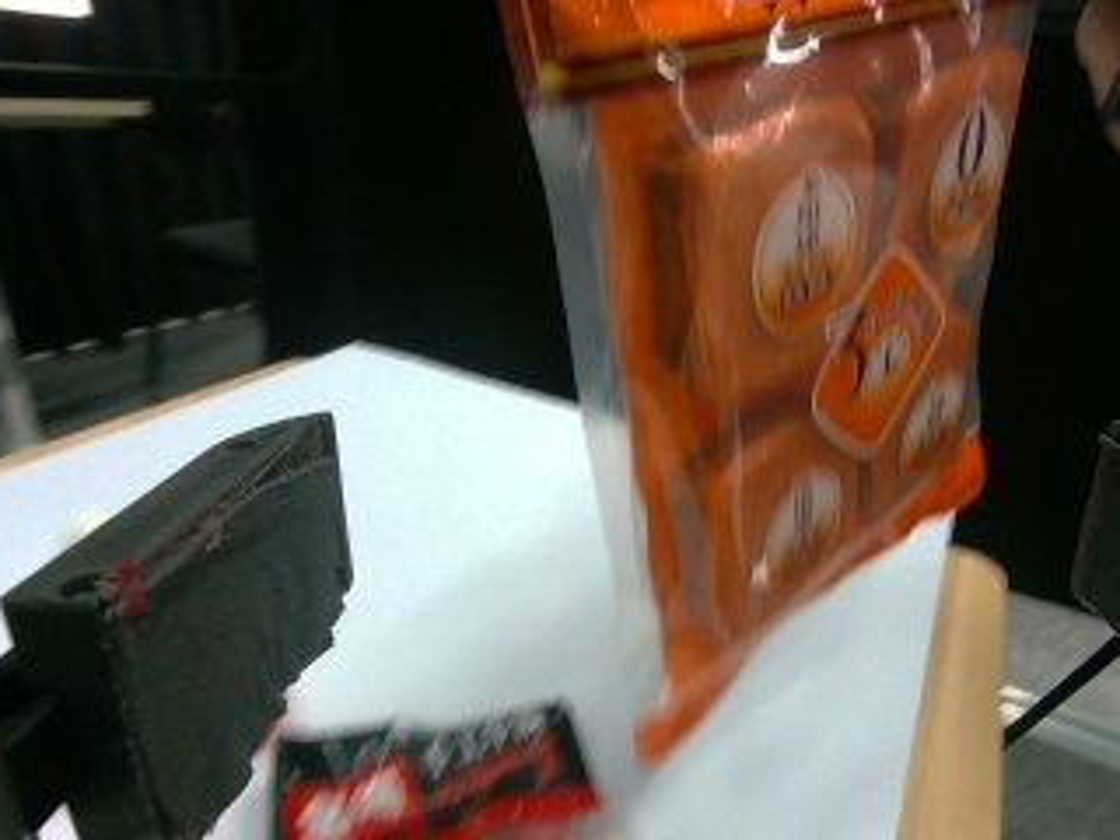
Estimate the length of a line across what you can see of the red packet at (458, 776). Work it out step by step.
Actual size: about 10.1 cm
Opposite edges: (278, 803), (583, 759)
Size in the image = sqrt((583 - 278)^2 + (803 - 759)^2) = 308 px
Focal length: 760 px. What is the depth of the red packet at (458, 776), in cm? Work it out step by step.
Distance = focal length * actual size / size in the image = 760 * 10.1 / 308 = 24.9 cm
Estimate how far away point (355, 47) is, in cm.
132.8
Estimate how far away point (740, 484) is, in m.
0.19
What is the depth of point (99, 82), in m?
1.07
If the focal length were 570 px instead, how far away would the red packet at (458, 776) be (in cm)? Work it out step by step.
Distance = focal length * actual size / size in the image = 570 * 10.1 / 308 = 18.7 cm
